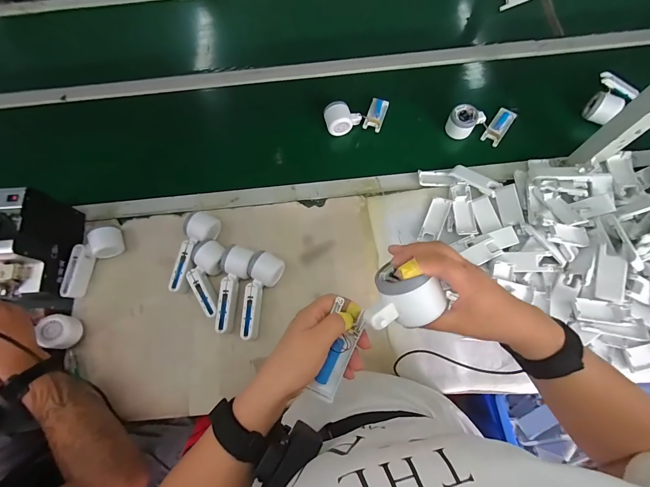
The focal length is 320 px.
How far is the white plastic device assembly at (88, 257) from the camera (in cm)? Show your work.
Endpoints: (119, 228), (59, 293)
Actual size ≈ 18.2 cm
Size in pixels = √((119 − 59)² + (293 − 228)²) = 88 px
Distance = focal length × actual size / size in pixels = 320 × 18.2 / 88 = 66.2 cm
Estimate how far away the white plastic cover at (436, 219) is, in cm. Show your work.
Endpoints: (443, 198), (427, 241)
Actual size ≈ 9.7 cm
Size in pixels = √((443 − 427)² + (241 − 198)²) = 46 px
Distance = focal length × actual size / size in pixels = 320 × 9.7 / 46 = 67.5 cm
